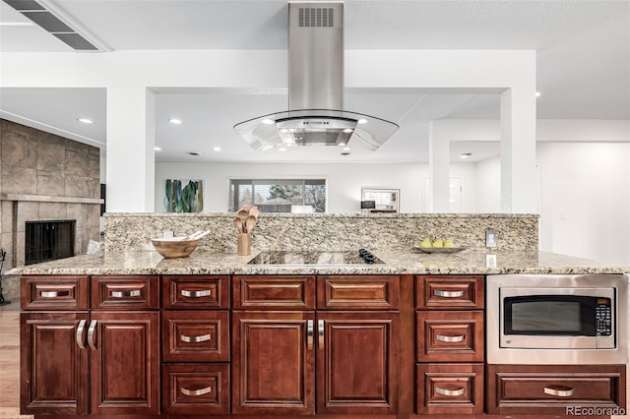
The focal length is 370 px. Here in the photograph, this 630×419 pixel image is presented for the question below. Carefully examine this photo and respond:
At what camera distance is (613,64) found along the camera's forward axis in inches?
121

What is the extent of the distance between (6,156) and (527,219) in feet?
19.5

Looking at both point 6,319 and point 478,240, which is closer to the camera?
point 478,240

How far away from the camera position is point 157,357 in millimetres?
1792

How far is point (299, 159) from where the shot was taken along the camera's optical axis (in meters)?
8.12

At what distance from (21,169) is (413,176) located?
24.1 ft

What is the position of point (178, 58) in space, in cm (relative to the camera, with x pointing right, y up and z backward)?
(-99, 110, -266)

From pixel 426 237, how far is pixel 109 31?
8.27ft

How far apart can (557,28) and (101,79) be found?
313 centimetres

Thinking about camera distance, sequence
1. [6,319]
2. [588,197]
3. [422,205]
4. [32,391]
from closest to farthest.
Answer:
[32,391] < [6,319] < [588,197] < [422,205]

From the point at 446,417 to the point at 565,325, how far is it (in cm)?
74

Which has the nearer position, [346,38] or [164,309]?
[164,309]

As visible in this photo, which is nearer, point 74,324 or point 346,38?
point 74,324

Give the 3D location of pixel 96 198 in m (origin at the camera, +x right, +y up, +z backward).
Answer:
(-3.97, 0.21, -6.69)

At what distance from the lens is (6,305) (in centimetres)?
457

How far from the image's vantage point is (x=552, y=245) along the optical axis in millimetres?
6109

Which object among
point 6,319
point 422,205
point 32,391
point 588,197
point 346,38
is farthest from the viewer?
point 422,205

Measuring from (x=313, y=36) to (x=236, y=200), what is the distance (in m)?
6.98

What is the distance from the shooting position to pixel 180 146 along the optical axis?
6516 mm

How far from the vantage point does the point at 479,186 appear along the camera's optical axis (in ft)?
28.5

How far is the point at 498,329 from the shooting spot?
179 cm

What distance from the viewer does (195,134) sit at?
218 inches

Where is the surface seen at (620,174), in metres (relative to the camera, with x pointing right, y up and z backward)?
(4.92, 0.56, -5.91)
